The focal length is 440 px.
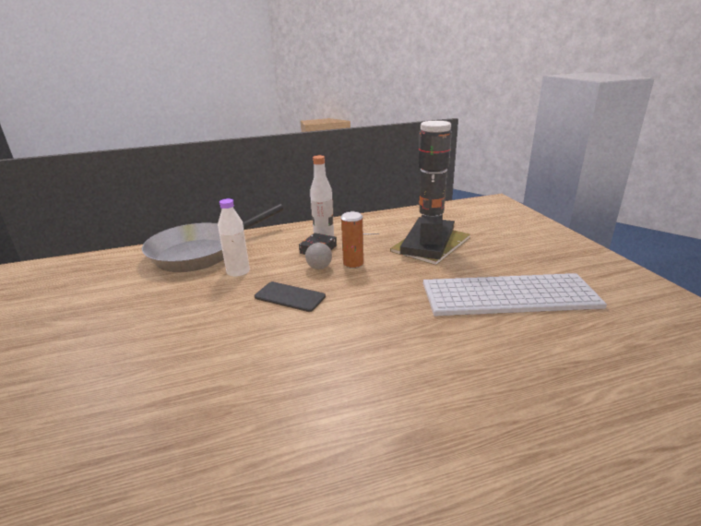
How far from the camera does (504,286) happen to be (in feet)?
3.193

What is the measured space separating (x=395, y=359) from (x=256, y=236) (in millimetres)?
665

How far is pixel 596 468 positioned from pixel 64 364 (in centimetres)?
89.1

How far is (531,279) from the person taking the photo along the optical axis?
3.273 ft

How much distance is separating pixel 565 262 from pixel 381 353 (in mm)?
583

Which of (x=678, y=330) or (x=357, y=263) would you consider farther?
(x=357, y=263)

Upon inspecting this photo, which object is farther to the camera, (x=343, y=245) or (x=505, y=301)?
(x=343, y=245)

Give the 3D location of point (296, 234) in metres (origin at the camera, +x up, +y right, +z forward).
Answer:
(0.083, -0.159, 1.301)

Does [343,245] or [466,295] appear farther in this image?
[343,245]

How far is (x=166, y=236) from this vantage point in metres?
1.244

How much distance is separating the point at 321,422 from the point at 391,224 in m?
0.780

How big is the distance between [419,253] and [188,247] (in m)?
0.639

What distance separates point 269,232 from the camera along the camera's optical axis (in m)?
1.326

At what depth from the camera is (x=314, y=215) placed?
1.235 meters

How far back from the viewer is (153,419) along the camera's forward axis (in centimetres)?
69.1

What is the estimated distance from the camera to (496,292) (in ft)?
3.120

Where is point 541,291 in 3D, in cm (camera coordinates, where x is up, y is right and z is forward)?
(-6.1, 41.4, 95.2)

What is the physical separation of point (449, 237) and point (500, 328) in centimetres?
40.2

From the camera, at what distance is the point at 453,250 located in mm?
1174

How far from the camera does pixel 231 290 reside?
3.384 ft

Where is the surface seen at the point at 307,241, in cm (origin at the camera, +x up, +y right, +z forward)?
(5.9, -11.6, 118.9)
